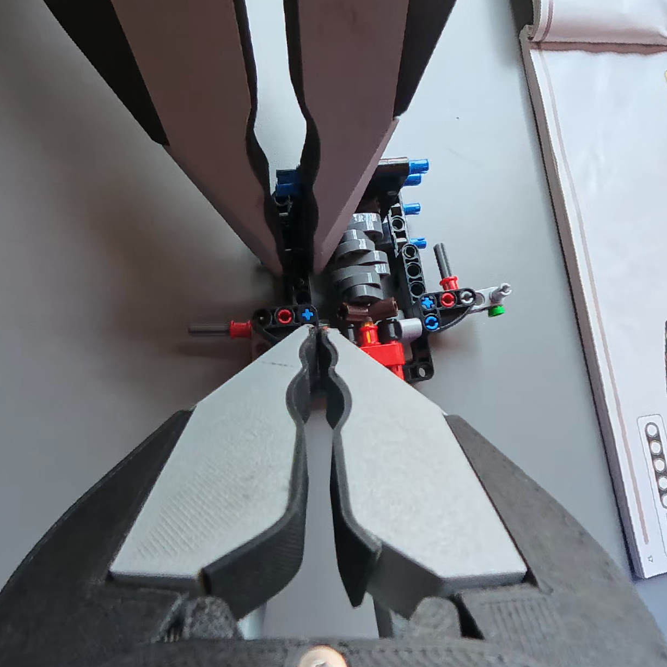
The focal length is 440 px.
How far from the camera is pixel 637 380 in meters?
0.211

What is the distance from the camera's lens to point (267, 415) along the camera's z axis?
0.094m

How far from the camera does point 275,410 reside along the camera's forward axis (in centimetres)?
9.5

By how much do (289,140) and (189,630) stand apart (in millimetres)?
195

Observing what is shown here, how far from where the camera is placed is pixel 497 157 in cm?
22.7

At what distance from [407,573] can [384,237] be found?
0.141m

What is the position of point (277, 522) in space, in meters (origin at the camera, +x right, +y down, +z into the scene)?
(-0.009, 0.031, 0.069)

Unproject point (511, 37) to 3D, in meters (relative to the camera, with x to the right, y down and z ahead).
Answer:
(0.091, -0.150, 0.244)

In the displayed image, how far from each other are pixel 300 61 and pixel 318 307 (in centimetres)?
8.5

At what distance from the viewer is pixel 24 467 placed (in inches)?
5.99

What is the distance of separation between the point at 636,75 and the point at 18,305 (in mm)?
317

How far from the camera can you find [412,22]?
10.7cm

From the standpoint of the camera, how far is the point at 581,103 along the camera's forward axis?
0.786 ft

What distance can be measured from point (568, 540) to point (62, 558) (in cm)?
7.8

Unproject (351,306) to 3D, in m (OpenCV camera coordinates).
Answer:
(0.006, -0.009, 0.162)

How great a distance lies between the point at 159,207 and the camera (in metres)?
0.185

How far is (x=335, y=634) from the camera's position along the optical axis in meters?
0.161
